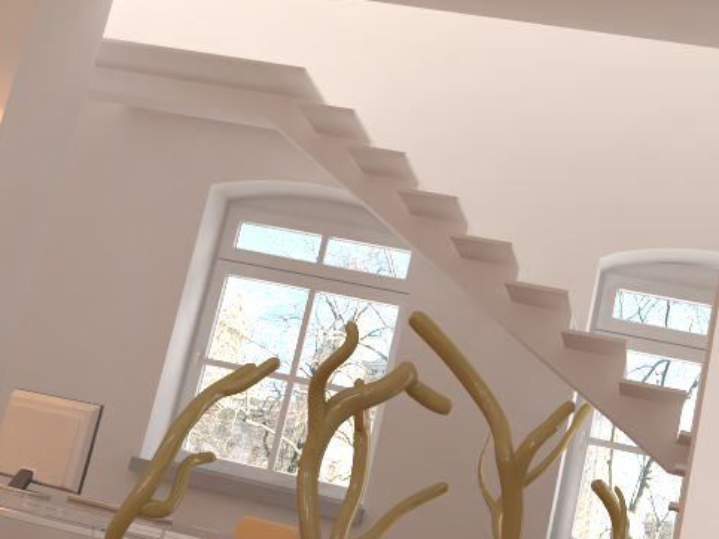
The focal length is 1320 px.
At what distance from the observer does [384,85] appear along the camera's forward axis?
767cm

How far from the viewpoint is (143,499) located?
83 cm

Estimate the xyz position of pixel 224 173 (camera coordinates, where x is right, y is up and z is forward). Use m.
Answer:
(-0.79, 0.56, 7.74)

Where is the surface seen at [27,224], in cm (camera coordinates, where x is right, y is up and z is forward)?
(-158, 22, 634)

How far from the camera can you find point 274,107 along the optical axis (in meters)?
7.04

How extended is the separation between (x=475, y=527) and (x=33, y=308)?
2.87 metres

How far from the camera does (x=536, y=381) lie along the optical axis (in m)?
7.11

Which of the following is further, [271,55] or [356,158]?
[271,55]

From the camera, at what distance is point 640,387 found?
5.94 m

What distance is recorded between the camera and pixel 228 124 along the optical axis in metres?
7.81

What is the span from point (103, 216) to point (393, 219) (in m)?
2.00

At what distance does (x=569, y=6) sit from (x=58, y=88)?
2467 mm

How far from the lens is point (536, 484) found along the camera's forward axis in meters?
6.99

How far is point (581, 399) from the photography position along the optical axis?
7.39 metres

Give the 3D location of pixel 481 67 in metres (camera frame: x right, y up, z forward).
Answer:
(0.71, 1.17, 7.57)

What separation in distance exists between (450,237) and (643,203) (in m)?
1.50

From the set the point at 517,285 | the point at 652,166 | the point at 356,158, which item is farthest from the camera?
the point at 652,166

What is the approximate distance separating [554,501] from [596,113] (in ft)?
7.06

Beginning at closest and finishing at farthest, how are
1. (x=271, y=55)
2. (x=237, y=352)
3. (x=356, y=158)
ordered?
(x=356, y=158), (x=271, y=55), (x=237, y=352)

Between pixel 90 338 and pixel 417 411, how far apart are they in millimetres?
1967

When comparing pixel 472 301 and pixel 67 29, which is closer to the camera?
pixel 67 29

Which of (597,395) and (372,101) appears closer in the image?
(597,395)

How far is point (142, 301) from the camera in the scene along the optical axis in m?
7.67
